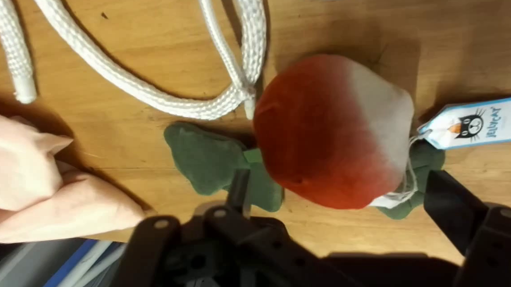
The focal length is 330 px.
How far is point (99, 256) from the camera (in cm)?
100.2
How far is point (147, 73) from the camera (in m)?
0.236
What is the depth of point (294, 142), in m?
0.151
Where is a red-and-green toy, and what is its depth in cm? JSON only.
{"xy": [334, 139], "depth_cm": 14.6}
